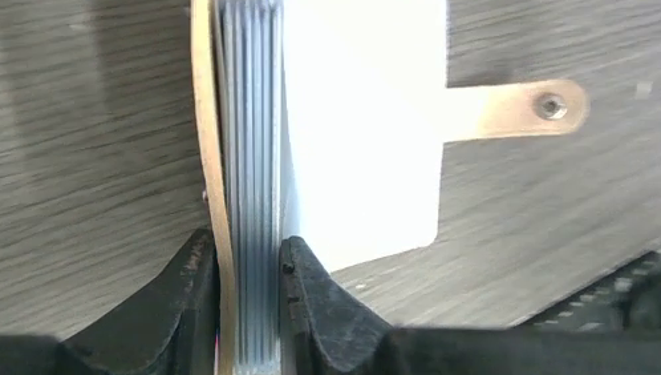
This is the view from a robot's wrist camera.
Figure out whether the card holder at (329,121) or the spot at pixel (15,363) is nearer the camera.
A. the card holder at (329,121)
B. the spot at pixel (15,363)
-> B
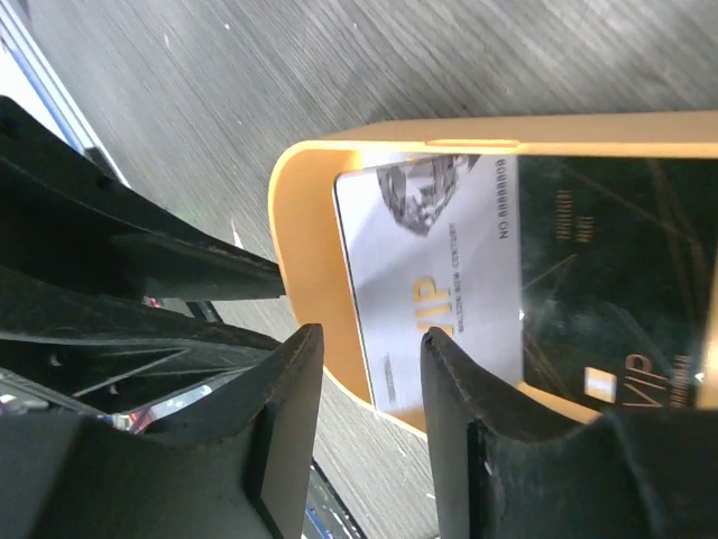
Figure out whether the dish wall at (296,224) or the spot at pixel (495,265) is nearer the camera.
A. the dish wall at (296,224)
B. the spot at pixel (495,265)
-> B
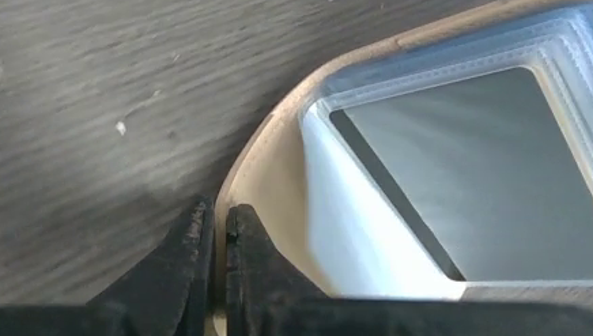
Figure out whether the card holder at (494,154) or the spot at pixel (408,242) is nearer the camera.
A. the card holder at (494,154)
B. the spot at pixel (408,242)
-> A
